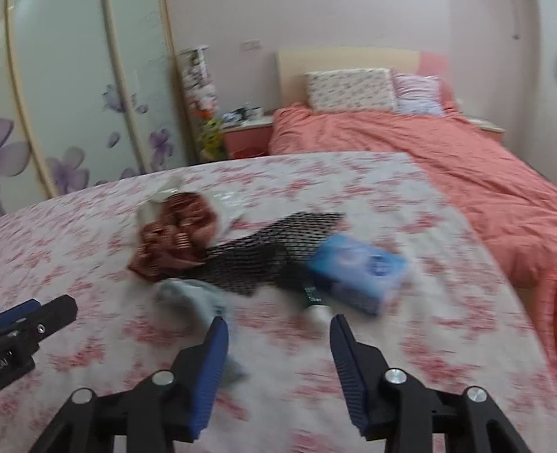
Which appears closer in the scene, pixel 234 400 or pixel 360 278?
pixel 234 400

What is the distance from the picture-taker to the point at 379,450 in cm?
10.7

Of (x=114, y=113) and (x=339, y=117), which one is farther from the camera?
(x=339, y=117)

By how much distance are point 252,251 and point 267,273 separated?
2.8 centimetres

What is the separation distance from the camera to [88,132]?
1201 mm

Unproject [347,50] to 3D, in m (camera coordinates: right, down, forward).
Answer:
(0.550, -1.446, 1.934)

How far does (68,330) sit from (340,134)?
5.095 feet

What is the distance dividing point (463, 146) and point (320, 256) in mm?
1555

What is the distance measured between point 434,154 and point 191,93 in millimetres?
1878

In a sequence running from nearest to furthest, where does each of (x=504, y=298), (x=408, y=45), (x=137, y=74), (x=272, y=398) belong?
(x=272, y=398) < (x=504, y=298) < (x=137, y=74) < (x=408, y=45)

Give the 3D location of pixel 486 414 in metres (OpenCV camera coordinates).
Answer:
(0.058, 0.049, 0.048)

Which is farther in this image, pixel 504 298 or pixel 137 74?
pixel 137 74

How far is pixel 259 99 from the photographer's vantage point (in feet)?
7.49

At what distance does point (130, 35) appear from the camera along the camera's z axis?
141.5 centimetres

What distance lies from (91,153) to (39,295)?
1.31 metres

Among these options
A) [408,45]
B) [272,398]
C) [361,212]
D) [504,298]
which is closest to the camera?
[272,398]

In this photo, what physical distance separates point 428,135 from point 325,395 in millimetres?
1697

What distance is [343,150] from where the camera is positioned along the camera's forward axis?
1258 mm

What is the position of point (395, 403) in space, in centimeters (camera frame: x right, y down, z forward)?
(3.3, 4.8, 6.2)

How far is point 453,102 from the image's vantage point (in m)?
1.96

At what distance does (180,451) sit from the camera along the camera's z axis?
11.5cm

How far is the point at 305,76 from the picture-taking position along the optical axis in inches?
80.86

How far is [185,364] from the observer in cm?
8.1
